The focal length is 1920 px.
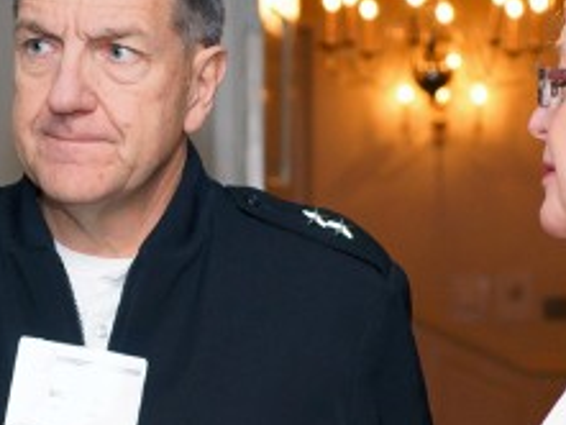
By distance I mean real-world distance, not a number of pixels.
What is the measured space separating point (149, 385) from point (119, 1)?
1.52 ft

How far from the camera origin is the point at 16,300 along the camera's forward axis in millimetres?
2350

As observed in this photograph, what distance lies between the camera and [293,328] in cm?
238

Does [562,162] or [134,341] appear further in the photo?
[134,341]

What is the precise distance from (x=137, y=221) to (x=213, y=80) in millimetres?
219

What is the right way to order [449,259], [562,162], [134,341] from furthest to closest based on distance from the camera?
[449,259], [134,341], [562,162]

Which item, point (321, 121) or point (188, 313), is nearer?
point (188, 313)

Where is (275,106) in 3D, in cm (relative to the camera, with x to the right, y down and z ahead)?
(-3, -36, 657)

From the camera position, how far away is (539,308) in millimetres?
10828

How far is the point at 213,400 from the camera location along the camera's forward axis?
232 cm

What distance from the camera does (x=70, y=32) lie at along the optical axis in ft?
7.57

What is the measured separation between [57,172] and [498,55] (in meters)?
8.98

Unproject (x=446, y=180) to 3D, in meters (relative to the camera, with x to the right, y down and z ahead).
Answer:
(0.94, -0.18, 11.11)

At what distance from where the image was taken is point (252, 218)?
247 centimetres

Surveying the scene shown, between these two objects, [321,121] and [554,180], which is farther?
[321,121]

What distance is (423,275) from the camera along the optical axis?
11007 millimetres

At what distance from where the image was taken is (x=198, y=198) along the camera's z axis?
2.43 meters

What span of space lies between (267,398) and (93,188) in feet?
1.09

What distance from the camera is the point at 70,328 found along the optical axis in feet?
7.61

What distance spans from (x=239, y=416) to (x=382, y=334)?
221mm

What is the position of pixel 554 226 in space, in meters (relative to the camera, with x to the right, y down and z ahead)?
(0.27, 0.01, 1.91)

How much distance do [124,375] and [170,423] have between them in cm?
8

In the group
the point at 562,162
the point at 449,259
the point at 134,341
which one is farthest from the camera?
the point at 449,259
